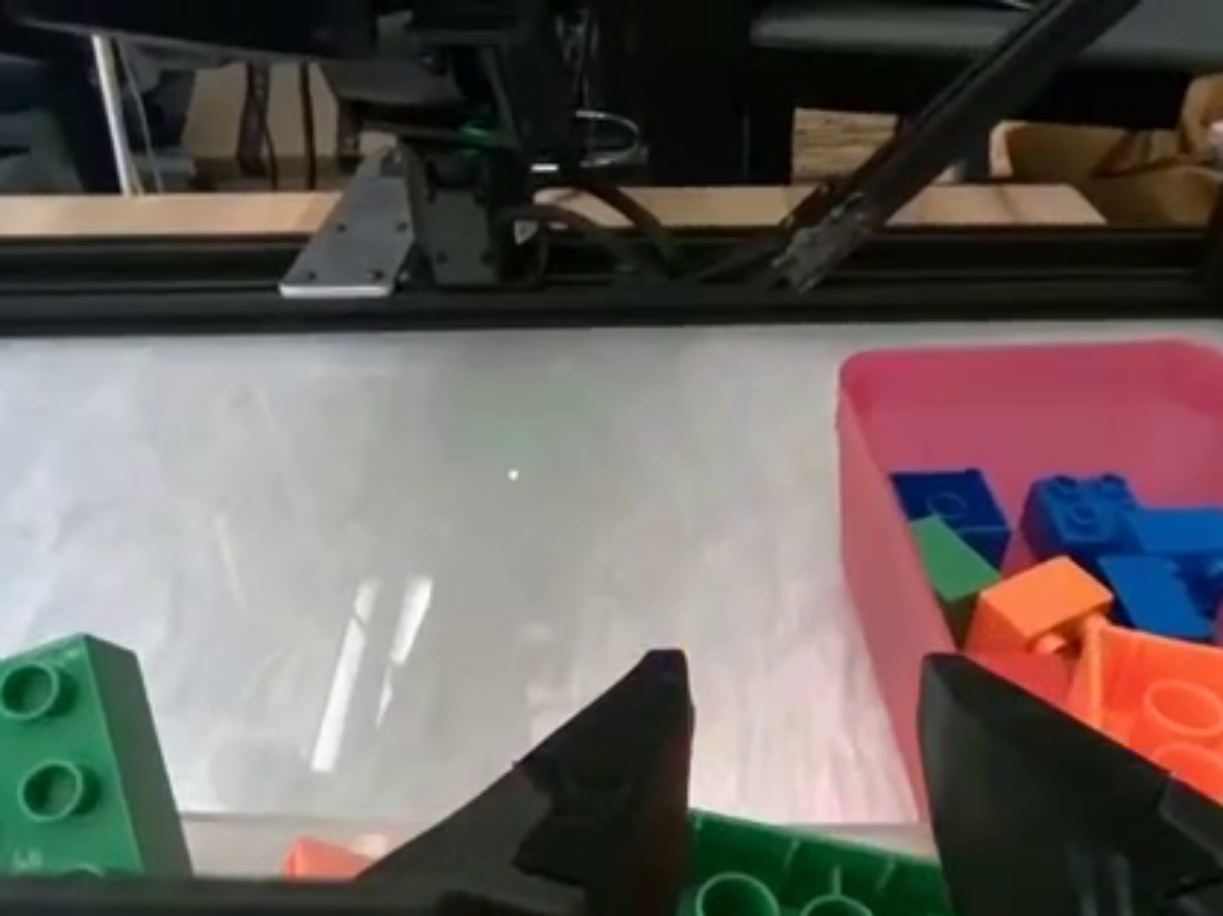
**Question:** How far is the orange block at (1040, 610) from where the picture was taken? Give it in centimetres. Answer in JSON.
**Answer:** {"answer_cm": 24.9}

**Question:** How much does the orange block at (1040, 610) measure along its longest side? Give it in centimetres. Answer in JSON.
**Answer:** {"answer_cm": 3.5}

